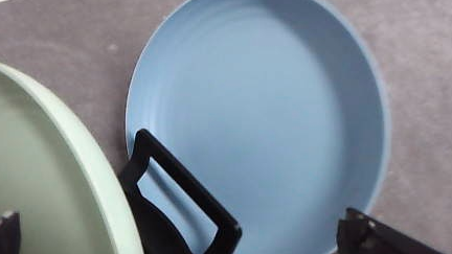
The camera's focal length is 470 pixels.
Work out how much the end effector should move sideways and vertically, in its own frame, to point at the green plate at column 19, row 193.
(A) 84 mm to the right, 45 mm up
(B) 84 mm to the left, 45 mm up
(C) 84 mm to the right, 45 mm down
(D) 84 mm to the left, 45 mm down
(D)
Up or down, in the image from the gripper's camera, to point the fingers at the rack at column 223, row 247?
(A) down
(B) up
(A)
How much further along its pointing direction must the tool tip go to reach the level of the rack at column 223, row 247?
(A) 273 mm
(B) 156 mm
(B)
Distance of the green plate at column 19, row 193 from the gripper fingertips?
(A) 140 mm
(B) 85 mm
(A)
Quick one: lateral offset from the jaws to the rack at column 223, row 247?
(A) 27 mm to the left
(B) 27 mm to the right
(B)
